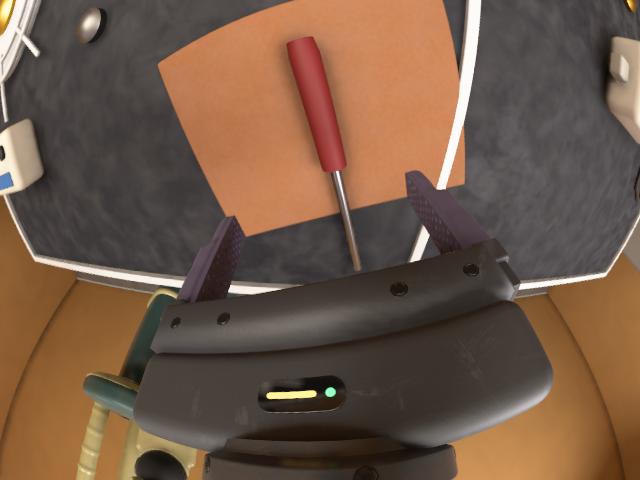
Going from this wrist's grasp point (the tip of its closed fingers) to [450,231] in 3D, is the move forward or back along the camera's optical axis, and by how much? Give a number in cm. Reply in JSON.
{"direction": "back", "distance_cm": 6.3}

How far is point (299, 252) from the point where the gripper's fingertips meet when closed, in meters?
0.185

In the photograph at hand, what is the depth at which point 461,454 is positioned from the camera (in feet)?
2.564

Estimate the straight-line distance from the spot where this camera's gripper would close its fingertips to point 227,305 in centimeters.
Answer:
9.6

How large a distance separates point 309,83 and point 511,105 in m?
0.247

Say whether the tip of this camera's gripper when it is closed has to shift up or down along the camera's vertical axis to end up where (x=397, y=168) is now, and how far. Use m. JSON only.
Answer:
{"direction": "up", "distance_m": 0.057}

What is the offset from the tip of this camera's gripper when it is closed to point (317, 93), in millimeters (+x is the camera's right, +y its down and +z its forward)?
(-2, -103, 30)

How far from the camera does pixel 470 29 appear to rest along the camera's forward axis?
149 mm

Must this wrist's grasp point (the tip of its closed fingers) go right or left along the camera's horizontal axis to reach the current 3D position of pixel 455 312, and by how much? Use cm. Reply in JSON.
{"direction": "right", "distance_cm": 3.2}

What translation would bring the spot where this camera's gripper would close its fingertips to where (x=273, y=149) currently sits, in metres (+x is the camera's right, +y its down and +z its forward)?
(-0.048, -0.072, 0.085)

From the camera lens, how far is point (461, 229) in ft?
0.280

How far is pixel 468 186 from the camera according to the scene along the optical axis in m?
0.271

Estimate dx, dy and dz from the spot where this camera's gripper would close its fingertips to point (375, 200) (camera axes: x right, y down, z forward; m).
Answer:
(0.064, -0.024, 0.124)

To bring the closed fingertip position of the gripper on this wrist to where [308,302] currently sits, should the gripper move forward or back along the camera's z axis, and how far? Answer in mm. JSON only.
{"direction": "back", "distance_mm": 88}

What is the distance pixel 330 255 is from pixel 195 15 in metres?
0.339

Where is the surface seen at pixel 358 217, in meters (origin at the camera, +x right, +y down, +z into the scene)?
(0.048, -0.028, 0.298)

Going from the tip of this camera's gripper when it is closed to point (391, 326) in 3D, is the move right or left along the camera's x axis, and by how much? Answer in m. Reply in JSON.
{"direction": "right", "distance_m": 0.016}

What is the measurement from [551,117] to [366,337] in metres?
0.395

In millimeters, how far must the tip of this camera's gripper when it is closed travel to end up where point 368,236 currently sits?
178

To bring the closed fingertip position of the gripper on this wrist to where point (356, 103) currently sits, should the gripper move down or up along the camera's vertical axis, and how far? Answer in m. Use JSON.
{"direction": "up", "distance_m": 0.111}
